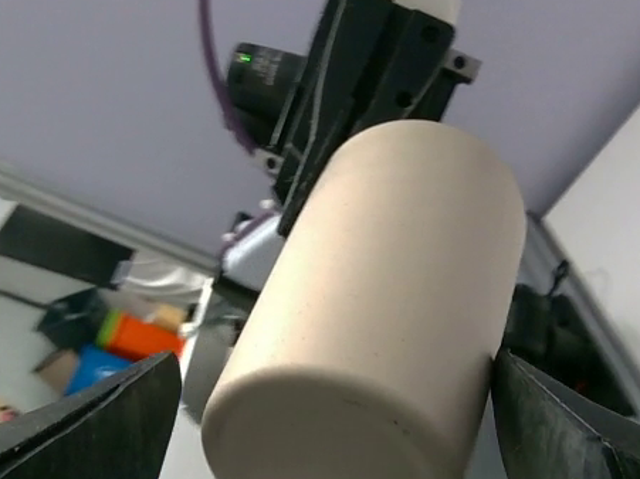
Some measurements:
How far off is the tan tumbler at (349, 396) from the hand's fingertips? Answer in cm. About 4.2 centimetres.
